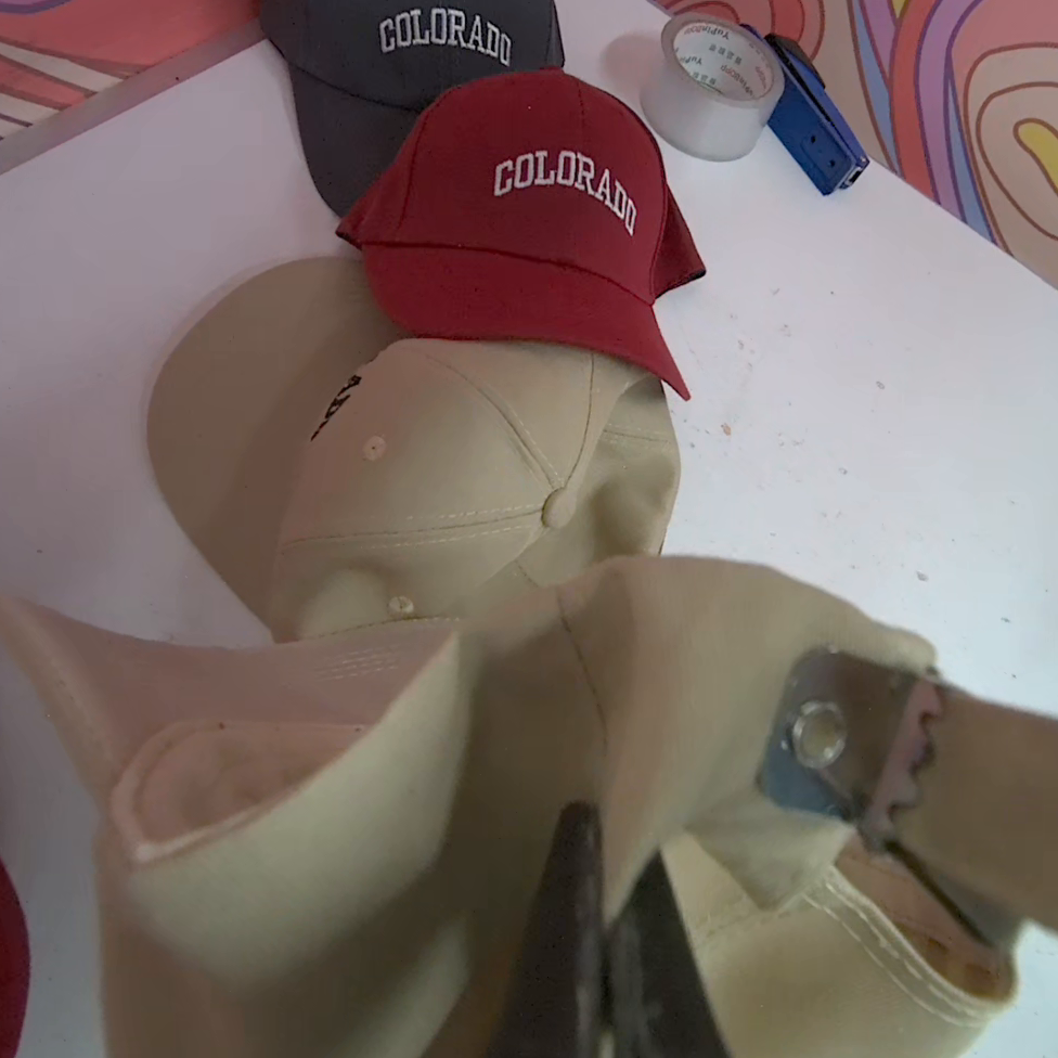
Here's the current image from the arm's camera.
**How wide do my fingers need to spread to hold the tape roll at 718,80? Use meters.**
0.087 m

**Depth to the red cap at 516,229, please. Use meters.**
0.352 m

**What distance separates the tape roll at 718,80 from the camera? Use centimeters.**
55.0 cm

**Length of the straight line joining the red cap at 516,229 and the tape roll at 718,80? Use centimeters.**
28.5 cm

